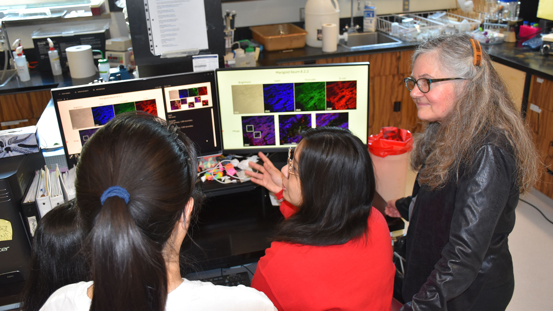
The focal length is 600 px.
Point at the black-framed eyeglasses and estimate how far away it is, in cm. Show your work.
Pixel: (423, 83)
Edges: (405, 85), (464, 78)
Apparent span = √((464 - 405)² + (85 - 78)²) = 59 px
Physical span ≈ 17.6 cm
Depth = focal length × physical span / apparent span = 600 × 17.6 / 59 = 179.0 cm
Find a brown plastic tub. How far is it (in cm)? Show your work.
Pixel: (279, 36)
Edges: (251, 33), (304, 38)
Apparent span = √((304 - 251)² + (38 - 33)²) = 53 px
Physical span ≈ 33.2 cm
Depth = focal length × physical span / apparent span = 600 × 33.2 / 53 = 375.8 cm
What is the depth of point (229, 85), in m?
2.127
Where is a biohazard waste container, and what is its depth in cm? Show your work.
Pixel: (391, 160)
Edges: (390, 199), (391, 126)
Apparent span = √((391 - 390)² + (199 - 126)²) = 73 px
Physical span ≈ 29.4 cm
Depth = focal length × physical span / apparent span = 600 × 29.4 / 73 = 241.6 cm
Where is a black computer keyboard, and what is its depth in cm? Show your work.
Pixel: (230, 279)
Edges: (200, 280), (248, 279)
Apparent span = √((248 - 200)² + (280 - 279)²) = 48 px
Physical span ≈ 15.9 cm
Depth = focal length × physical span / apparent span = 600 × 15.9 / 48 = 198.8 cm
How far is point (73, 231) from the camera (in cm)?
152.8
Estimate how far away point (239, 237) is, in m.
1.944
